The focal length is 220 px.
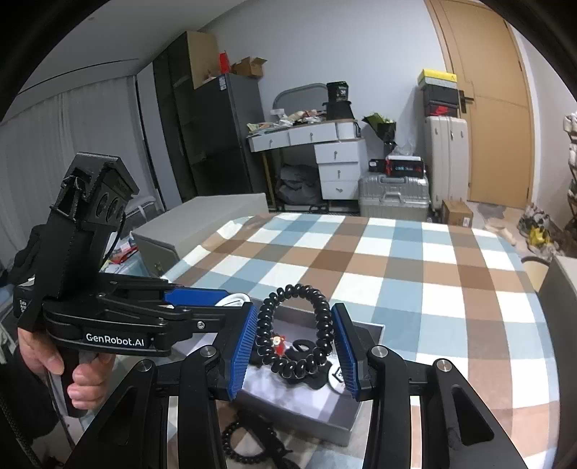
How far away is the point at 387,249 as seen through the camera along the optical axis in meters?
0.391

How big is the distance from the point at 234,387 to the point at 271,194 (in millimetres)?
2176

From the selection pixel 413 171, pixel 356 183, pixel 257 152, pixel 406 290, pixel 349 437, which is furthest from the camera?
pixel 257 152

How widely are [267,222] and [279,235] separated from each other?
88mm

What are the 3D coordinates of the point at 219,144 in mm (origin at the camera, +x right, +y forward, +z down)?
(-737, 1920, -1040)

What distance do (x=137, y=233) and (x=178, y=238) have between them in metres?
0.303

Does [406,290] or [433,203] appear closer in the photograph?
[406,290]

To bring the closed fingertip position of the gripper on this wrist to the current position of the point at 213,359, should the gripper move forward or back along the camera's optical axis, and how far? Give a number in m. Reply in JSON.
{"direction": "back", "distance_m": 0.059}

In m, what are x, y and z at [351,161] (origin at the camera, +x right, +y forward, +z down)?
(0.419, 1.532, -0.670)

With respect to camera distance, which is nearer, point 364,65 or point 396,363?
point 396,363

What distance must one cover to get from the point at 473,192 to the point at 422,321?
206.7 cm

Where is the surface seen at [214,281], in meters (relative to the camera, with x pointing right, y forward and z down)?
(-0.148, 0.390, 0.056)

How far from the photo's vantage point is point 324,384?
0.622 feet

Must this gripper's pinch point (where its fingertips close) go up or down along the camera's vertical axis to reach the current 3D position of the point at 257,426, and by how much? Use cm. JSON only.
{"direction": "down", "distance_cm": 11.2}

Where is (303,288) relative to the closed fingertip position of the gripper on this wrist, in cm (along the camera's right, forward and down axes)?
(0.4, 0.8, -1.3)

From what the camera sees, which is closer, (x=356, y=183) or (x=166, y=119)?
(x=356, y=183)

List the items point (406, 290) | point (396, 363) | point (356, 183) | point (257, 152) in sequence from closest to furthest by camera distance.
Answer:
1. point (396, 363)
2. point (406, 290)
3. point (356, 183)
4. point (257, 152)

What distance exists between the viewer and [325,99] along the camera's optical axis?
5.420 feet

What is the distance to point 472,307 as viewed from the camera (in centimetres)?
22.3

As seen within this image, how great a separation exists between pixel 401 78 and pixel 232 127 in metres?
1.589

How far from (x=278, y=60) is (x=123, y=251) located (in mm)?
2191

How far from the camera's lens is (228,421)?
0.165 metres

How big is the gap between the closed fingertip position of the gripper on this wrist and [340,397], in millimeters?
120

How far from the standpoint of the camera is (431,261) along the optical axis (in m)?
0.331

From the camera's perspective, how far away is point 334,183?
1.691m

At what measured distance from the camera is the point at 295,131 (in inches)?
61.62

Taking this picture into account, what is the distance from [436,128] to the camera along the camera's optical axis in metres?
1.070
